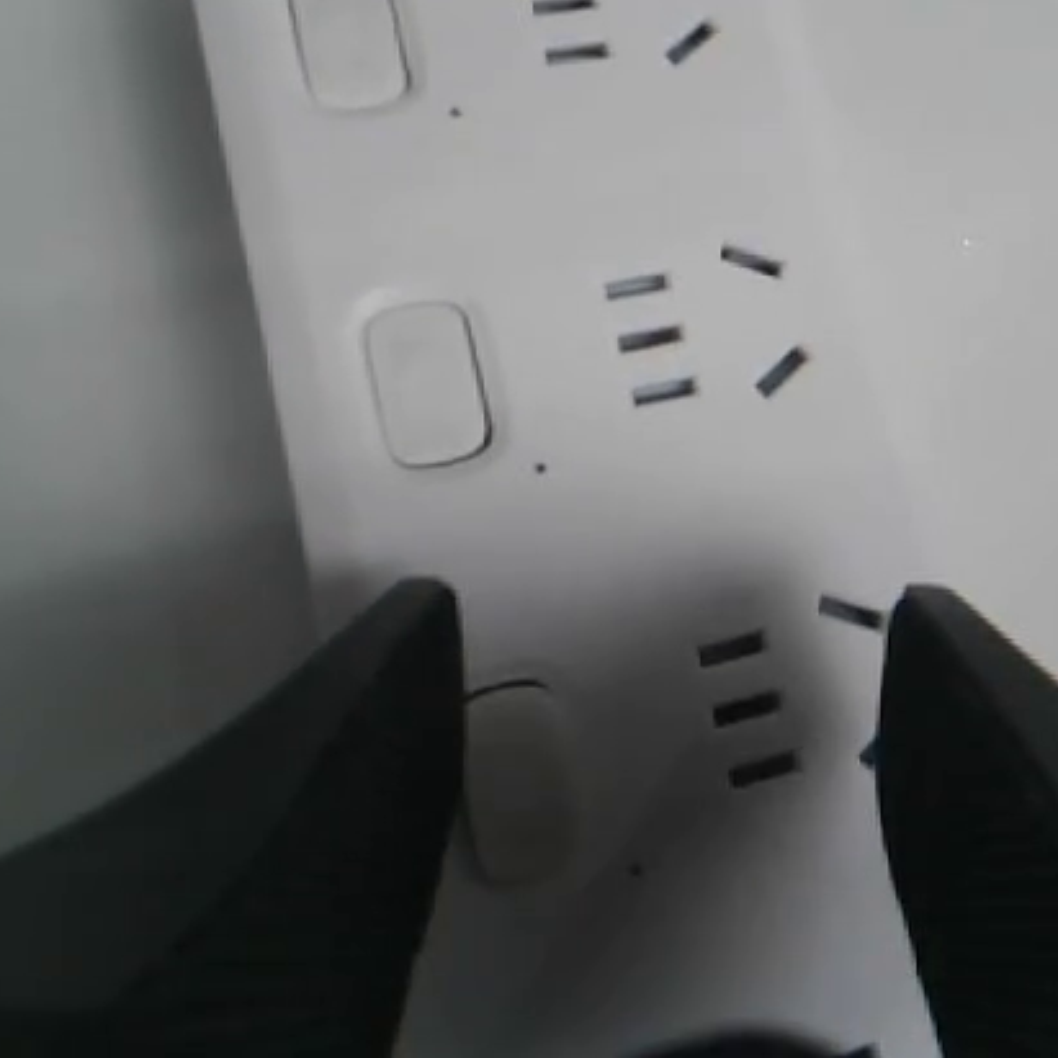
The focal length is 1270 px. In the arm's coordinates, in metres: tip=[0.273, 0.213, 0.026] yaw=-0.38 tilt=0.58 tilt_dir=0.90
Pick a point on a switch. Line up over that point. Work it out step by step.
Switch: pixel (510, 778)
Where the gripper would land: (647, 734)
Gap right in the image ~ -0.014 m
Gap up in the image ~ -0.005 m
Image right, in the arm's axes = (cos(yaw), sin(yaw)) = (cos(-0.38), sin(-0.38)) = (0.929, -0.371)
Image up, in the arm's axes = (-sin(yaw), cos(yaw)) = (0.371, 0.929)
Move = gap right * image right + gap up * image up = -0.014 * (0.929, -0.371) + (-0.005) * (0.371, 0.929) = (-0.015, 0.001) m
Goal = tip + move = (0.273, 0.213) + (-0.015, 0.001) = (0.258, 0.214) m
Length of the move = sqrt((-0.015)**2 + 0.001**2) = 0.015 m
Already lined up (within 0.02 m)? 0.015 < 0.02, so yes
